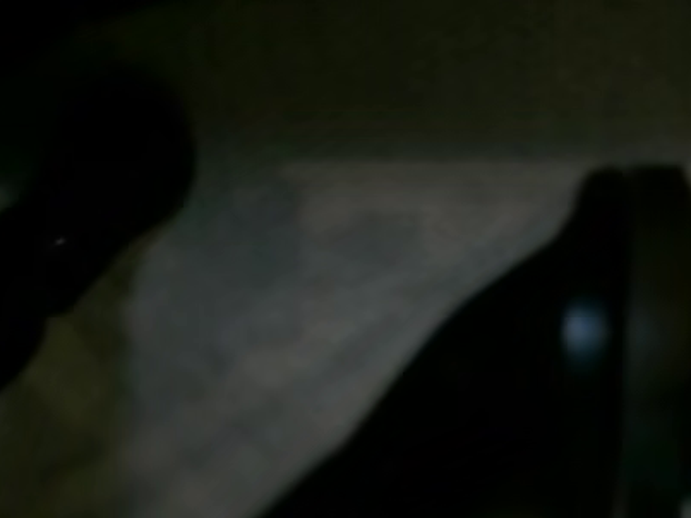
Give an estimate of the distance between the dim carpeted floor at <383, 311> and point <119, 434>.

I get 42.7 centimeters.

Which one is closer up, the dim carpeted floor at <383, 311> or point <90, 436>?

Should be the dim carpeted floor at <383, 311>.

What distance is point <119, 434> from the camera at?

Somewhere near 124.4 centimeters.

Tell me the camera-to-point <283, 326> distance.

103.8 centimeters or so.

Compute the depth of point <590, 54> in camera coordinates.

Estimated at 72.5 centimeters.

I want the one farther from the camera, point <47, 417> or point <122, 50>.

Point <47, 417> is further away.

